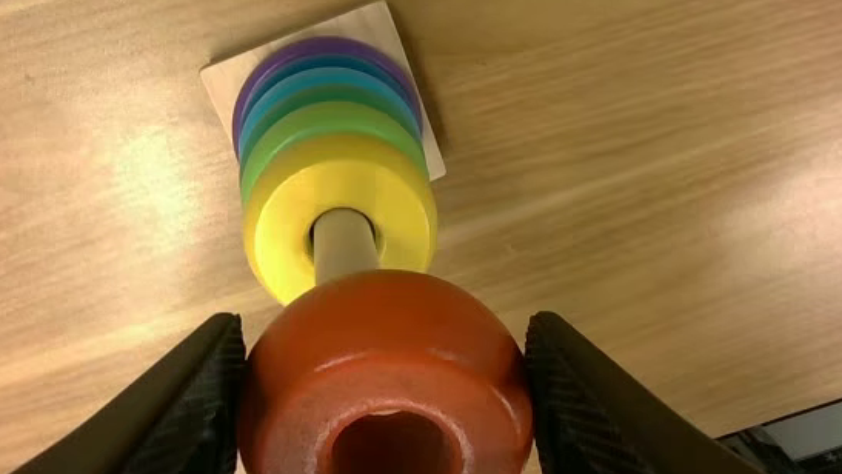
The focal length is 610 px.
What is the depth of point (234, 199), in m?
0.286
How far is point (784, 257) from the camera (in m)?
0.334
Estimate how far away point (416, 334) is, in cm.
7.7
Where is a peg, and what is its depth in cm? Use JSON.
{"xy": [344, 248], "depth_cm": 12.8}
